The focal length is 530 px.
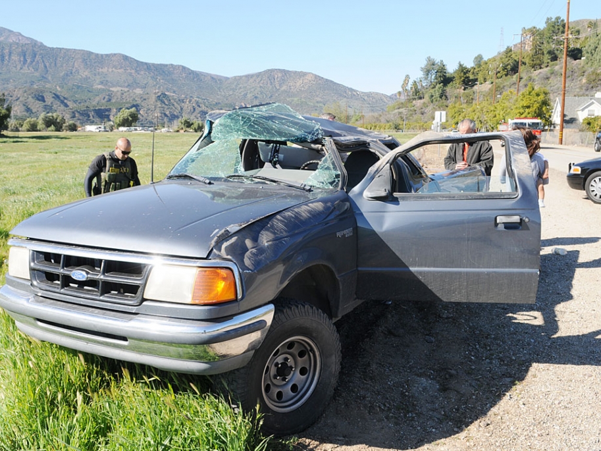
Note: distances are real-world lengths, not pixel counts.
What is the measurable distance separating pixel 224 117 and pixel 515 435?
329 cm

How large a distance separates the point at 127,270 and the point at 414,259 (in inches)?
75.5

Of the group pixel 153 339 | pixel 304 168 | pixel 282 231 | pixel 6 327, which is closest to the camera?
pixel 153 339

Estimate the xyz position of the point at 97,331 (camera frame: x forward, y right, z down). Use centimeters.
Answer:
(264, -100, 52)

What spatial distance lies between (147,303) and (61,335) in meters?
0.56

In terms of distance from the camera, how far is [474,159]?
7283 mm

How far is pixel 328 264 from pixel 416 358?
4.77 feet

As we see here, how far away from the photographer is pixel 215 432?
2.54 meters

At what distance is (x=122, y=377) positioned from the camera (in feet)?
10.6

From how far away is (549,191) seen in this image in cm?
1427

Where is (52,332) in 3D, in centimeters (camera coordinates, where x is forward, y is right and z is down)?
(281, -131, 56)

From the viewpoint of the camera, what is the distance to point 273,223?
3014mm

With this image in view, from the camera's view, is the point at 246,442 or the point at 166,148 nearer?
the point at 246,442

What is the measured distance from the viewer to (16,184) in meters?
16.2

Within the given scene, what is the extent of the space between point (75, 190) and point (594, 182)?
40.2 ft

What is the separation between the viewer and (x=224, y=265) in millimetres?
2590

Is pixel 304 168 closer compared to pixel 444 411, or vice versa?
pixel 444 411

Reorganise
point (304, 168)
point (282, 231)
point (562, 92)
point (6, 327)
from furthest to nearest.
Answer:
1. point (562, 92)
2. point (304, 168)
3. point (6, 327)
4. point (282, 231)

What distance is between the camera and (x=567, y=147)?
141 feet

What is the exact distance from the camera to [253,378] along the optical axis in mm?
2764

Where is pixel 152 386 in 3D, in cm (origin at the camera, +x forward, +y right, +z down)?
(293, -81, 88)

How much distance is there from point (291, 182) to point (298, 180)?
221 millimetres
